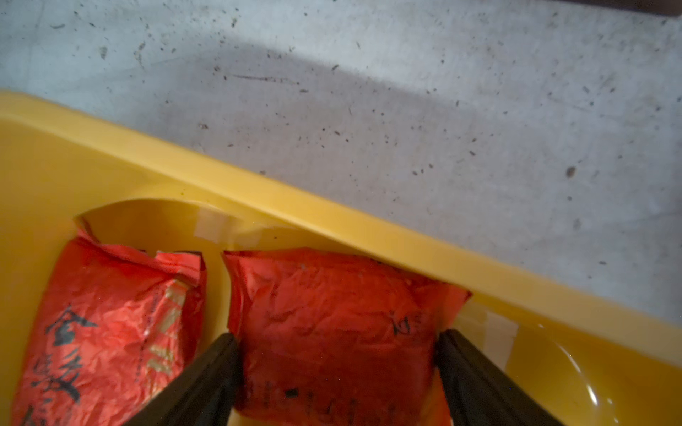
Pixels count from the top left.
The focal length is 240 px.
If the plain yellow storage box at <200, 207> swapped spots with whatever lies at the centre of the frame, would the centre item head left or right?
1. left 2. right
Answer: 1.
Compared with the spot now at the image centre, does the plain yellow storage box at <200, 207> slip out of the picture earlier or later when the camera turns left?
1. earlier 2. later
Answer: 2.
